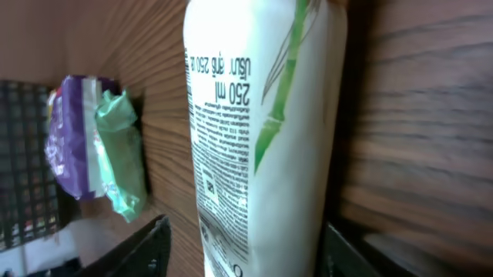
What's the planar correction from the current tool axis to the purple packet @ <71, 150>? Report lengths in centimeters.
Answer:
You'd move 17.7 cm left and 4.6 cm down.
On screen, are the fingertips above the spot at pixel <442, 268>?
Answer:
Yes.
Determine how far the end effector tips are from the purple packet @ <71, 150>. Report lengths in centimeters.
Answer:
It's 23.7 cm.
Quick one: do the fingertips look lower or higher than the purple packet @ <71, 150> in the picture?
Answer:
The fingertips are lower in the picture.
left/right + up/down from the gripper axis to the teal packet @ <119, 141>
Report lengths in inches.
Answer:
Move the gripper 4.5 in left and 1.0 in down.
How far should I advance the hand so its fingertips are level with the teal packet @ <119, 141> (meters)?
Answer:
Looks like 0.129 m.
